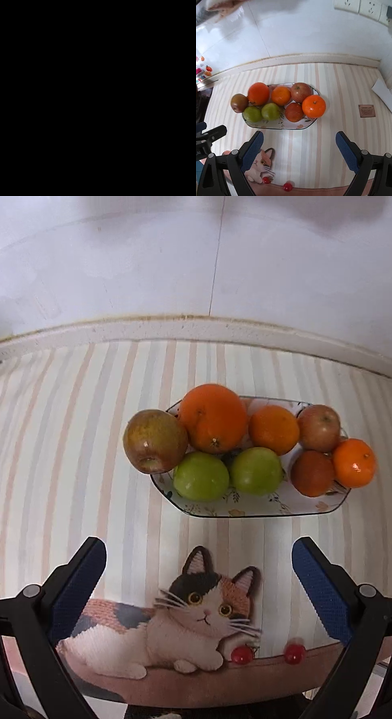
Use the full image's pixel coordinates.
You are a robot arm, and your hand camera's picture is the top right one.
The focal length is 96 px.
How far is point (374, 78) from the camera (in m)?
0.328
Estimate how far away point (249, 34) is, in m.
0.255
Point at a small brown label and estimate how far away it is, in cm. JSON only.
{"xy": [367, 111], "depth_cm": 28.0}
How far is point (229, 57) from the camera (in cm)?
34.0
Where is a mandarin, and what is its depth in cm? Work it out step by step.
Pixel: (313, 106)
Opposite edges: (310, 95), (318, 118)
Size in the image = √((318 - 310)² + (118 - 95)²) = 24 px
Actual size ≈ 6.0 cm
Distance from the camera = focal length × actual size / size in the image = 96 × 6.0 / 24 = 24.0 cm
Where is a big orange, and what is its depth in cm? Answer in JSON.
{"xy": [258, 94], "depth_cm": 26.9}
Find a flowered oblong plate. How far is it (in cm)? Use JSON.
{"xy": [281, 125], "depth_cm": 28.2}
